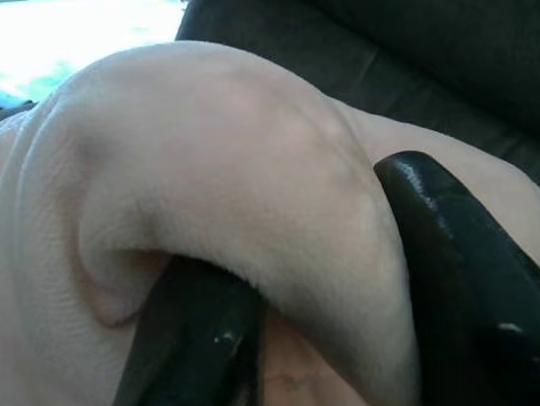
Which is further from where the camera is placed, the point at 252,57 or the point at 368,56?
the point at 368,56

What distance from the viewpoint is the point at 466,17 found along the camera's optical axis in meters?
0.399

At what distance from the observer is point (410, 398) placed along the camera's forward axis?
6.4 cm

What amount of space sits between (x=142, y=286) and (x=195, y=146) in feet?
0.075

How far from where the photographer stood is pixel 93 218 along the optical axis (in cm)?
6.4

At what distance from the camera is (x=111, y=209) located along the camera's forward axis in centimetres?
6.2

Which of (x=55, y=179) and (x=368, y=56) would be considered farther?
(x=368, y=56)

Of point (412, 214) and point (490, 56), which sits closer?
point (412, 214)

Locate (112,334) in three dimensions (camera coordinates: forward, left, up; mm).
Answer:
(72, 25, -21)

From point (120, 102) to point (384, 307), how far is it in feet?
0.154

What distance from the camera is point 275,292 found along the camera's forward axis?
5.9 cm

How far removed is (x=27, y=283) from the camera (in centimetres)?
7.2

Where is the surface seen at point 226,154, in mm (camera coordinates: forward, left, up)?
(60, 6, 6)

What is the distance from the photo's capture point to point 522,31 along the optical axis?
37.9 cm

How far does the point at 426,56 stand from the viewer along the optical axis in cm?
44.1

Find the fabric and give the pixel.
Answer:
[227, 169]

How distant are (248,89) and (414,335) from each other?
4.1cm

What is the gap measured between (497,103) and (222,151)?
42.7cm
